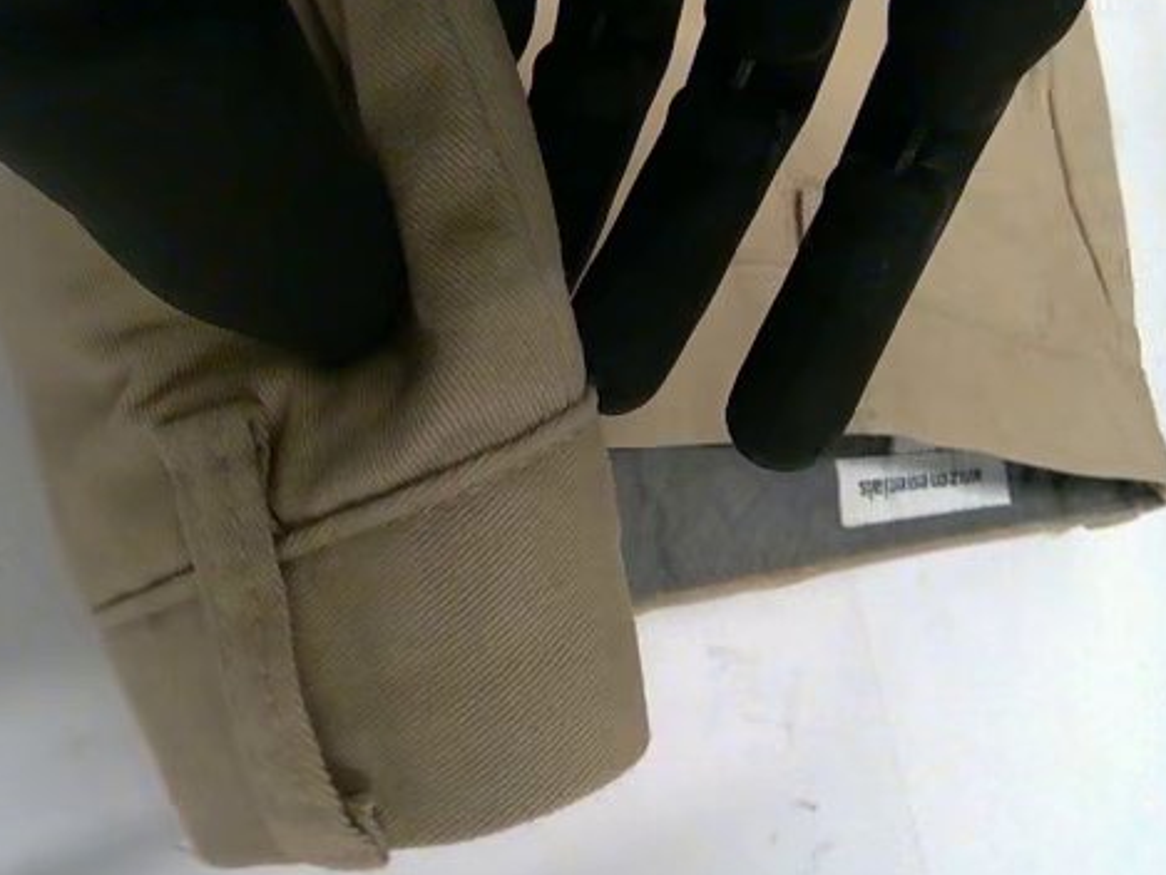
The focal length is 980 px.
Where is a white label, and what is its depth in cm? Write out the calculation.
Position in the image: (921, 485)
Endpoints: (918, 453), (926, 517)
Apparent size = √((926 − 918)² + (517 − 453)²) = 64 px
Real size ≈ 1.7 cm
Depth = focal length × real size ÷ apparent size = 980 × 1.7 ÷ 64 = 26.0 cm
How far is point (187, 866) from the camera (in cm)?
16.0
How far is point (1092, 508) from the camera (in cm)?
29.8
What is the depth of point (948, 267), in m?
0.273
